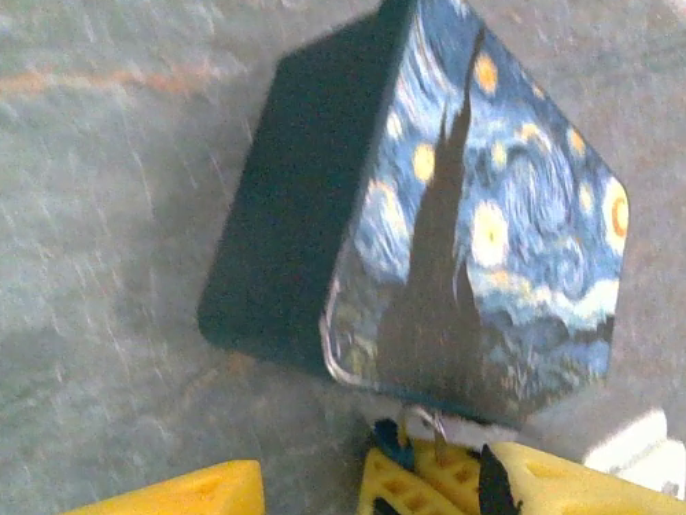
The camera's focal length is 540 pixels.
> To get the dark-blue box near (x=480, y=216) out of the picture by the shortest sideways route, do I slide it right or left?
right
> Suppose the right side of the image were blacked out. Would the part of the dark-blue box near (x=480, y=216) be hidden?
yes
